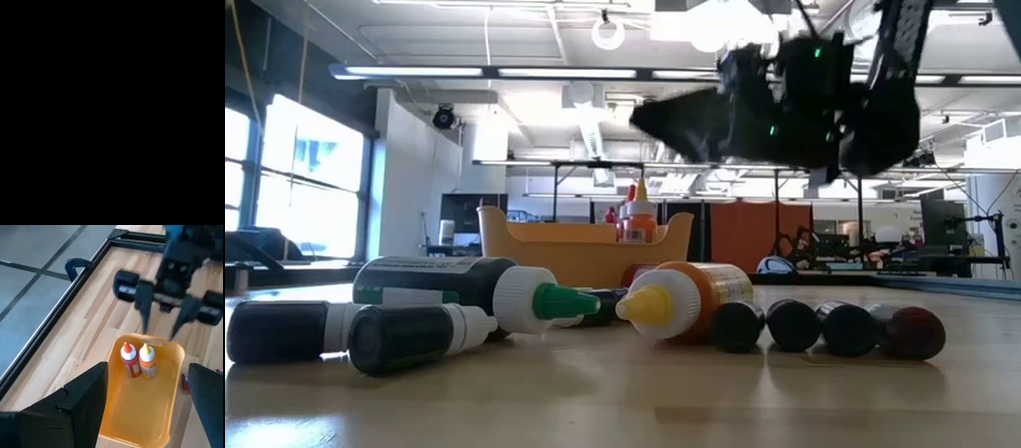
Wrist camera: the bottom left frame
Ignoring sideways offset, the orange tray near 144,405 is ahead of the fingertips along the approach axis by 0.250 m.
